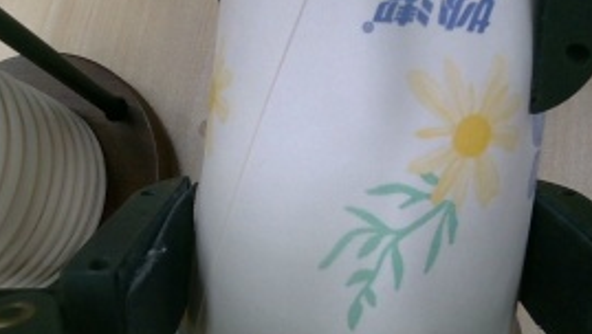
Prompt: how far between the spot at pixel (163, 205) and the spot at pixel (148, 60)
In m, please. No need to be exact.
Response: About 0.12 metres

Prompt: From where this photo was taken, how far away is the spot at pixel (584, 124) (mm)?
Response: About 151 millimetres

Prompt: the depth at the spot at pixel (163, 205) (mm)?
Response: About 78 millimetres

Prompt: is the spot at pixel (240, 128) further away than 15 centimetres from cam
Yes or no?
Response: No

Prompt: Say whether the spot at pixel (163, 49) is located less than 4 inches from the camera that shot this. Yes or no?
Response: No

